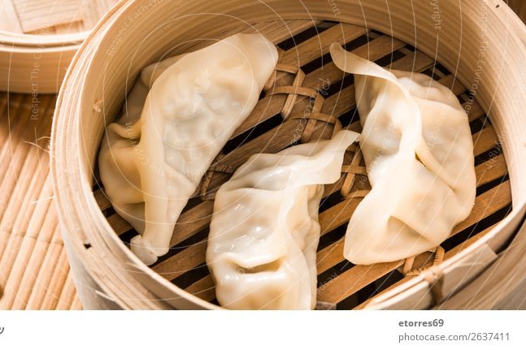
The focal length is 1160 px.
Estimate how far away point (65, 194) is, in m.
0.39
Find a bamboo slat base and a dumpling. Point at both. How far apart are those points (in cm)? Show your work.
Bamboo slat base: pixel (352, 180), depth ~ 43.0 cm
Dumpling: pixel (179, 132), depth ~ 43.3 cm
Gap across the image ~ 6.7 cm
Depth gap = 43.3 - 43.0 = 0.3 cm
Distance = sqrt(gap across the image**2 + depth gap**2) = sqrt(6.7**2 + 0.3**2) = 6.7 cm
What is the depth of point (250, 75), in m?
0.44
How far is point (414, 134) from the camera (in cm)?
41.9
